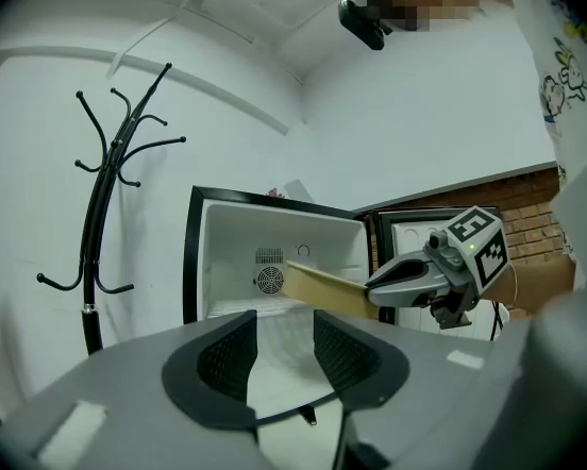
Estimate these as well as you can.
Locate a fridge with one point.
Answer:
264,254
